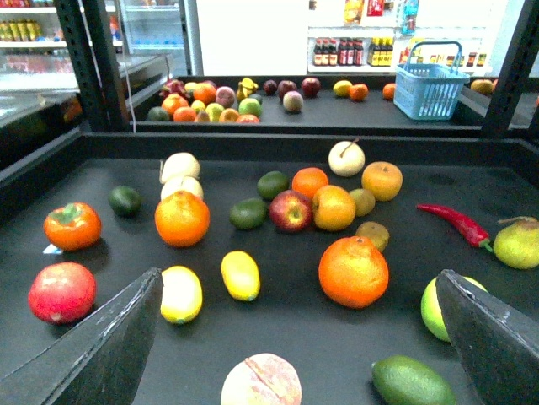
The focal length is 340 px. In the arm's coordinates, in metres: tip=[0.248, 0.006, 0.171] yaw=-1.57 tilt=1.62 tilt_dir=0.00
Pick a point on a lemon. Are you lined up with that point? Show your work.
Lemon: at (238, 266)
Spot straight below the gripper: below the picture
Error right in the picture ≈ -0.069 m
Error up in the picture ≈ 0.354 m
Picture right, in the arm's axes = (cos(yaw), sin(yaw)) = (cos(-1.57), sin(-1.57)) = (0.001, -1.000)
Picture up, in the arm's axes = (-sin(yaw), cos(yaw)) = (1.000, 0.001)
Move = error right * picture right + error up * picture up = -0.069 * (0.001, -1.000) + 0.354 * (1.000, 0.001) = (0.354, 0.069) m
Goal = tip + move = (0.248, 0.006) + (0.354, 0.069) = (0.602, 0.075) m
Length of the move = sqrt(0.354^2 + 0.069^2) = 0.361 m
Lined up (within 0.02 m)? 0.361 >= 0.02, so no
